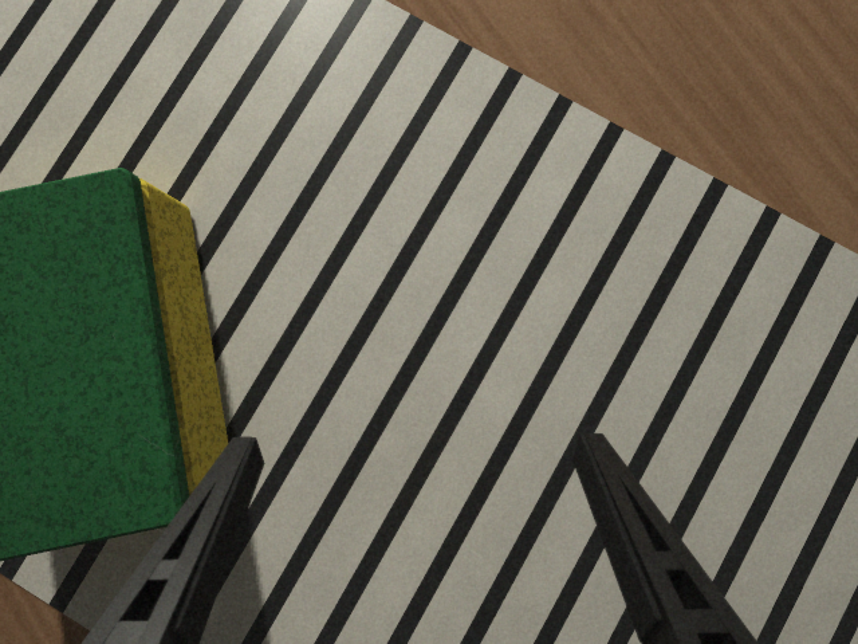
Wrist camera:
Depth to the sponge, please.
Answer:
Somewhere near 4.6 in.
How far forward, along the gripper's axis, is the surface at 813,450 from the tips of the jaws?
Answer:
Looks like 1.1 in.
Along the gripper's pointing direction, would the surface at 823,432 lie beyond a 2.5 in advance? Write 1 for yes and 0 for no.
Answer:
0
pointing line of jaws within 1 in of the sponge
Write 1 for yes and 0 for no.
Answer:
0
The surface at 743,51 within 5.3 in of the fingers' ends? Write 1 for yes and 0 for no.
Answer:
0
